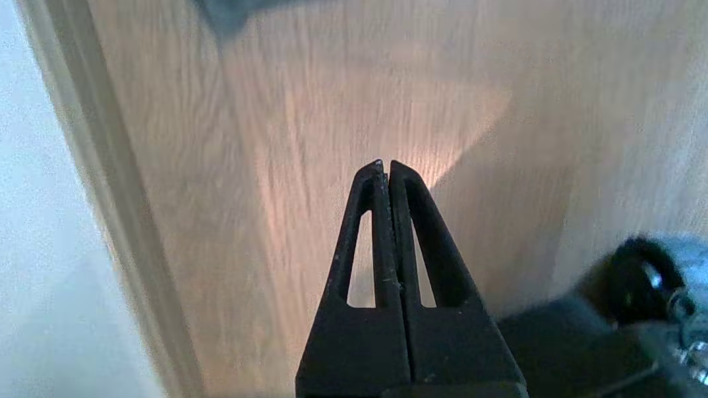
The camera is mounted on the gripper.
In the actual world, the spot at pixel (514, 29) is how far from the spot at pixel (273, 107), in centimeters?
25.1
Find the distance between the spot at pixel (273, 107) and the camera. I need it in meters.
0.449
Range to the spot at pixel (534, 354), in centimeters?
42.1
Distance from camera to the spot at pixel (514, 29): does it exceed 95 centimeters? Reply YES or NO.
NO
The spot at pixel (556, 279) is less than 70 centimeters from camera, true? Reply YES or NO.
YES
